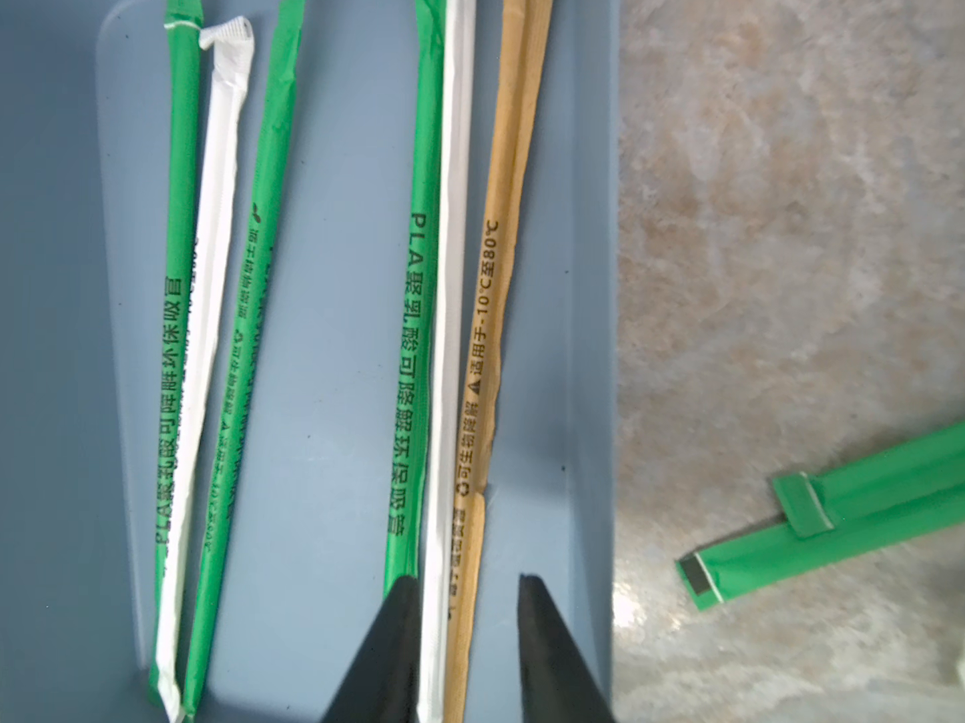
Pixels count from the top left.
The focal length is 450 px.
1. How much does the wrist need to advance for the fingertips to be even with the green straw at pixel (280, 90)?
The green straw at pixel (280, 90): 93 mm.
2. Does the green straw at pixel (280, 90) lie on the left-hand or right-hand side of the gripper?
Left for the green straw at pixel (280, 90).
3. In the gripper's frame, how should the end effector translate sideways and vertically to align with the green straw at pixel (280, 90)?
Go 62 mm left and 92 mm up.
